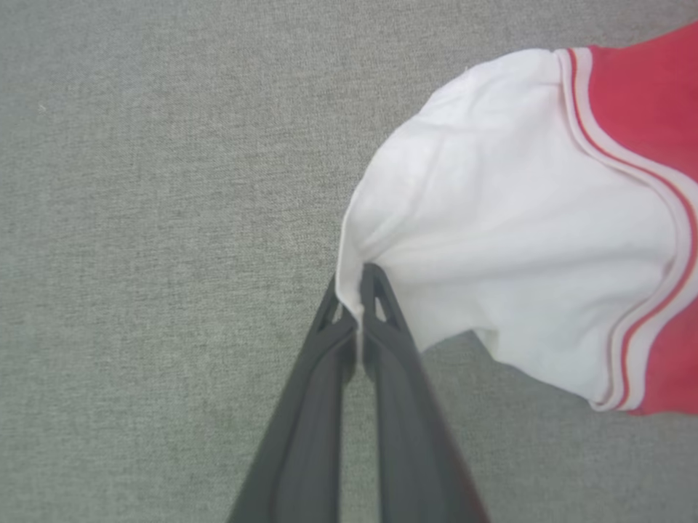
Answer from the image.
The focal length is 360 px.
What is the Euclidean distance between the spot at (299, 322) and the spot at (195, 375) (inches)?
It's about 1.9in.

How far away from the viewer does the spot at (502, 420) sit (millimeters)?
I'd estimate 135mm.

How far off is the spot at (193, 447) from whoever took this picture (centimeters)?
Looks like 14.7cm.

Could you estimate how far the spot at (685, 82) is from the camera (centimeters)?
The spot at (685, 82) sits about 13.9cm away.

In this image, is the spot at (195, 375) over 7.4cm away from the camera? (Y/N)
Y.

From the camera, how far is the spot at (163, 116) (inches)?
The spot at (163, 116) sits about 6.9in away.

